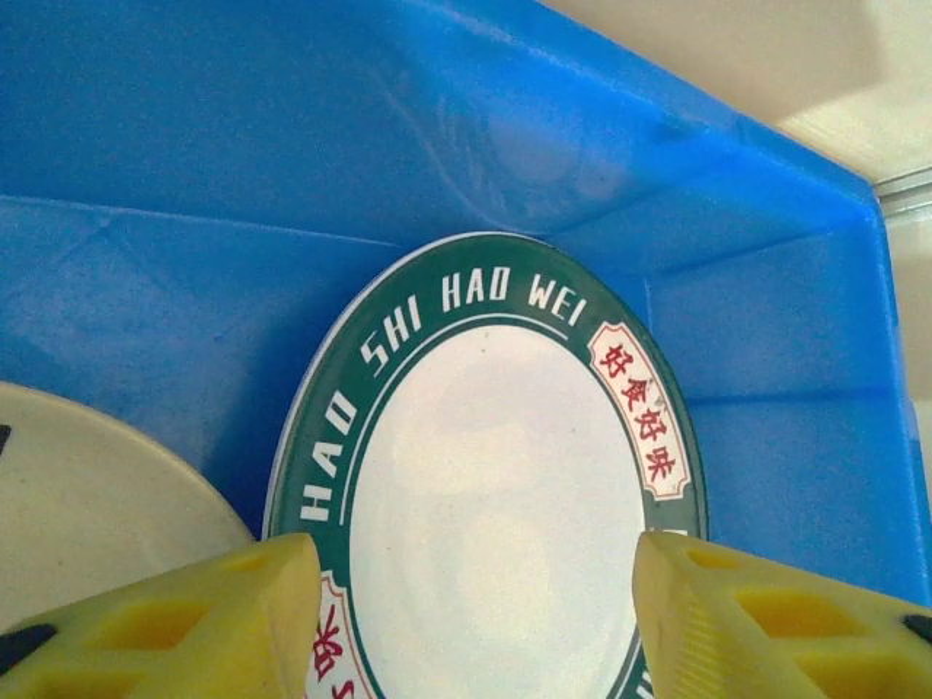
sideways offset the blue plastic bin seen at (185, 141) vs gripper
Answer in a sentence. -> It comes to 5.6 centimeters to the left.
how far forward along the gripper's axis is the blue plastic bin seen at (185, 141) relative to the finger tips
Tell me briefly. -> 4.7 centimeters in the pointing direction.
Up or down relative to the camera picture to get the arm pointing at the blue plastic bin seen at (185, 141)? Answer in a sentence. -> Go up to aim at the blue plastic bin seen at (185, 141).
